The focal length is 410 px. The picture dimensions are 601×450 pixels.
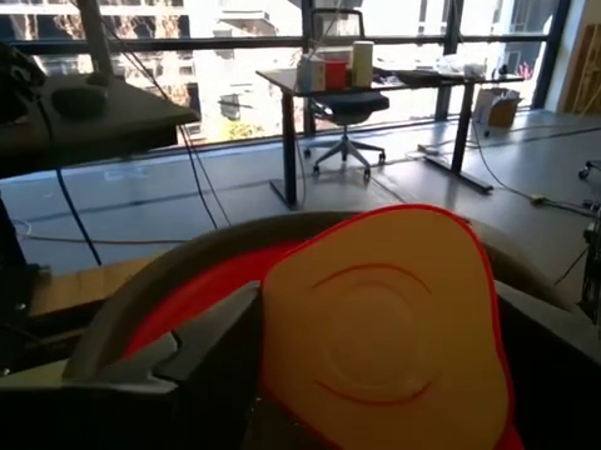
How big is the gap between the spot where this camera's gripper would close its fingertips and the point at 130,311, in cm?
11.7

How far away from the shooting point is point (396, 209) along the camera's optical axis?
0.303 feet

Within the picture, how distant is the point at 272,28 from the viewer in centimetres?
326.0

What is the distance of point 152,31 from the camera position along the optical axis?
3024mm

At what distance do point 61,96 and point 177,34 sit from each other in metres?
2.635

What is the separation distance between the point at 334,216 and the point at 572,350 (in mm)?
185

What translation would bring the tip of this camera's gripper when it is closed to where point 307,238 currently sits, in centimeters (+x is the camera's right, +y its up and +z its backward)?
(-1.7, 1.1, -13.5)

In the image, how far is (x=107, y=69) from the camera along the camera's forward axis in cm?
112.9

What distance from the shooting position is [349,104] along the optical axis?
2583 millimetres

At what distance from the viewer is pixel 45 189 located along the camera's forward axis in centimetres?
286.5

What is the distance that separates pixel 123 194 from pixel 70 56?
3.366 ft

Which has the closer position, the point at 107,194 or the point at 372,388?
the point at 372,388

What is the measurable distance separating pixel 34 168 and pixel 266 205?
1983 millimetres

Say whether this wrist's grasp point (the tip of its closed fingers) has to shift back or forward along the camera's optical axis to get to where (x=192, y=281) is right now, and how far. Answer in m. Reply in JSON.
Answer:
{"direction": "forward", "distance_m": 0.105}

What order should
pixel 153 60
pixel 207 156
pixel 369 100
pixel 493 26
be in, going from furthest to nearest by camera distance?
pixel 493 26 > pixel 207 156 > pixel 153 60 > pixel 369 100

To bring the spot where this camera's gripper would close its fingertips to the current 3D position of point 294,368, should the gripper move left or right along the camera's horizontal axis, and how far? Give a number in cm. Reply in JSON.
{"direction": "left", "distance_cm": 2.2}

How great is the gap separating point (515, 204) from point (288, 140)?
1555 mm

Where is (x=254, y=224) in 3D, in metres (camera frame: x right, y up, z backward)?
(-0.025, 0.000, -0.237)

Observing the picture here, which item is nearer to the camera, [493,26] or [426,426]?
[426,426]

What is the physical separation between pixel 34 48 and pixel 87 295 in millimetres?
2999

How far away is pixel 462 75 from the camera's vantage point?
7.360 feet

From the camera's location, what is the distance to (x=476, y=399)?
0.081m

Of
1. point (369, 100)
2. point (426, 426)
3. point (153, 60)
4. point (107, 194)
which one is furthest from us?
point (153, 60)

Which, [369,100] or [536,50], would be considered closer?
[369,100]

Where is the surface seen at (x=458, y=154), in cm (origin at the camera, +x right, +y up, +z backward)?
(121.8, 54.4, -300.8)

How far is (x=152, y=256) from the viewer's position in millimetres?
633

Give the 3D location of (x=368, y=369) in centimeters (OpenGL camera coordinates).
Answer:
(1.5, -3.2, -8.9)
